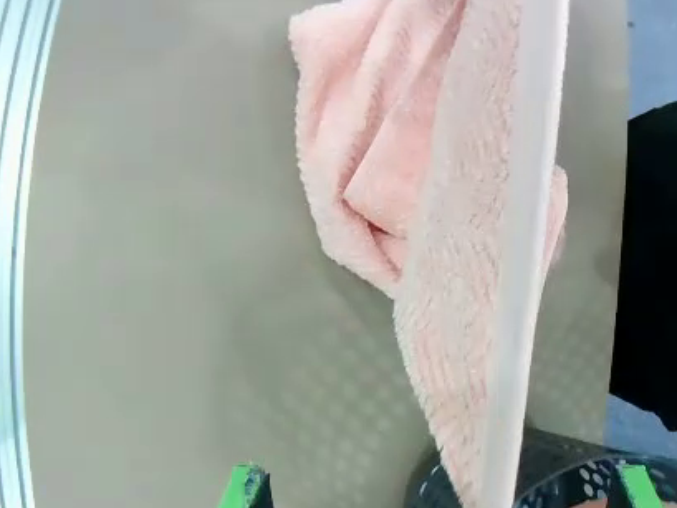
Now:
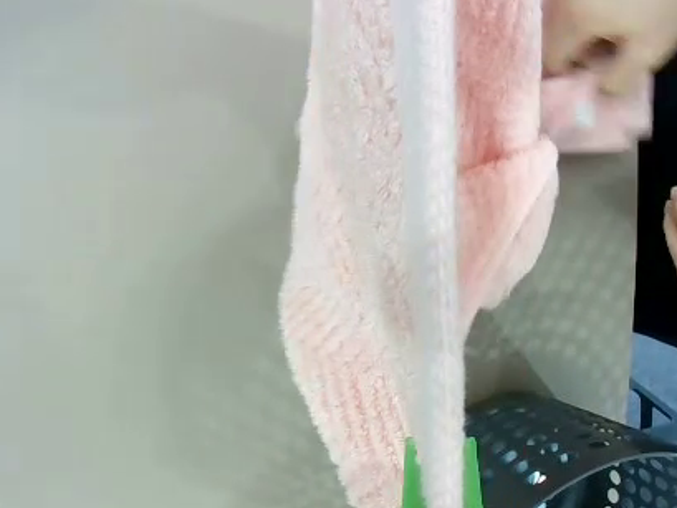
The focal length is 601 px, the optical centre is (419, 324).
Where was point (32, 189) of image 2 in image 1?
[118, 198]
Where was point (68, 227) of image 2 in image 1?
[146, 236]
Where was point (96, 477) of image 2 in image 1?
[134, 460]
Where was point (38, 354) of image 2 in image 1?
[101, 342]
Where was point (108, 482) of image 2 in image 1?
[144, 466]
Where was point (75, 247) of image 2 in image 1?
[149, 254]
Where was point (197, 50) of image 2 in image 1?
[274, 105]
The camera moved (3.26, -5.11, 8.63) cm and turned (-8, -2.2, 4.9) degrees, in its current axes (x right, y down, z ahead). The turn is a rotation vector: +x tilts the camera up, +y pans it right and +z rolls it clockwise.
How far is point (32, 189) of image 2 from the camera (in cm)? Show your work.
In image 1: (118, 198)
Lens distortion: too large to triangulate
Depth ≈ 37.2 cm
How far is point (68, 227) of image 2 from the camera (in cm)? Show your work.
In image 1: (146, 236)
Lens distortion: too large to triangulate
Depth ≈ 38.7 cm
